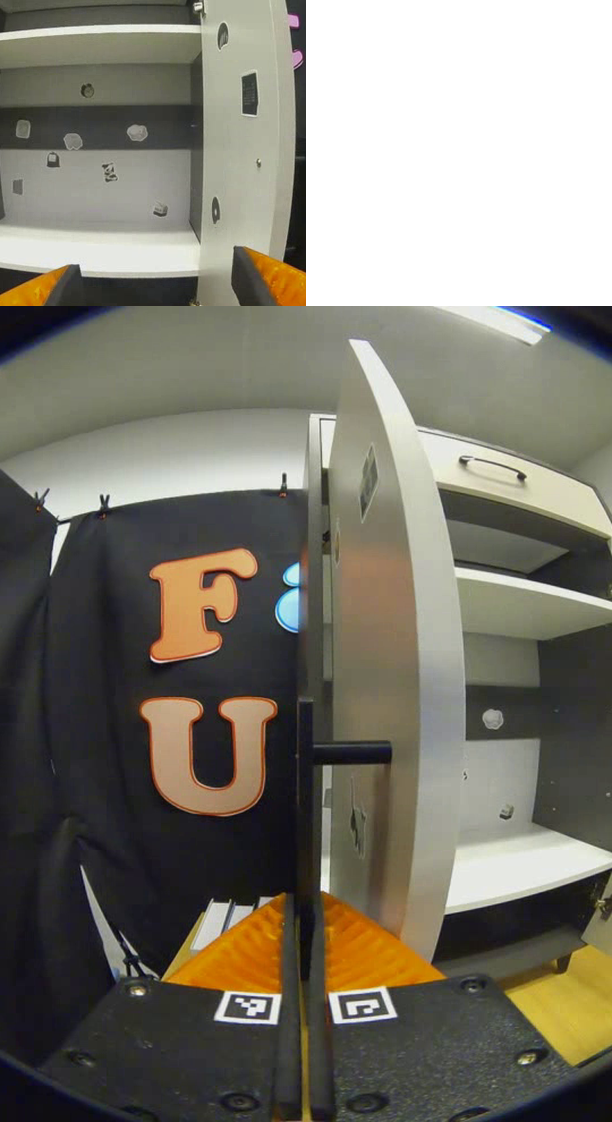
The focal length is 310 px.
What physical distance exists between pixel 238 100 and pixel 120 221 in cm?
21.7

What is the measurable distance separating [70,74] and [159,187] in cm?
15.3

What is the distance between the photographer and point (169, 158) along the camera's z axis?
289 mm

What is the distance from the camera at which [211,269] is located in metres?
0.165

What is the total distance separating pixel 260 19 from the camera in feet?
0.289

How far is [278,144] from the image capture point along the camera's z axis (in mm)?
84

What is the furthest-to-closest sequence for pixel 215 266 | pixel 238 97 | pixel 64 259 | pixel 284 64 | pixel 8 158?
1. pixel 8 158
2. pixel 64 259
3. pixel 215 266
4. pixel 238 97
5. pixel 284 64

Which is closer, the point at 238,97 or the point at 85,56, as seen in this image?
the point at 238,97

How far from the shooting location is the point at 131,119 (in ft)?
0.937

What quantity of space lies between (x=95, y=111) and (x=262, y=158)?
21.5 cm

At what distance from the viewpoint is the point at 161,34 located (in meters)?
0.185

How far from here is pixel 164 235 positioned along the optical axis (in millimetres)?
267

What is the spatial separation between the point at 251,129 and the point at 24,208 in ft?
0.868

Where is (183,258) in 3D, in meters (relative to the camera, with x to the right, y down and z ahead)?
(0.023, 0.091, 0.217)

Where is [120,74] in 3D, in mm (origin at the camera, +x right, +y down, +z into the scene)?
(-31, -85, 281)

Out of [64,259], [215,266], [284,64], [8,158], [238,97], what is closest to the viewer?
[284,64]

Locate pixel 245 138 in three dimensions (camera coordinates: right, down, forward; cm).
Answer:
(3.5, -0.6, 11.2)

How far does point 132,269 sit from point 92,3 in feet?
0.905

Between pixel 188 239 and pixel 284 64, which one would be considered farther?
pixel 188 239

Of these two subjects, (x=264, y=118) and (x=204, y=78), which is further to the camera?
(x=204, y=78)

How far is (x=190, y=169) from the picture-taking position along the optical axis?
0.944ft

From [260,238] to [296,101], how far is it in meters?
0.340

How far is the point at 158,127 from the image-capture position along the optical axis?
0.287m
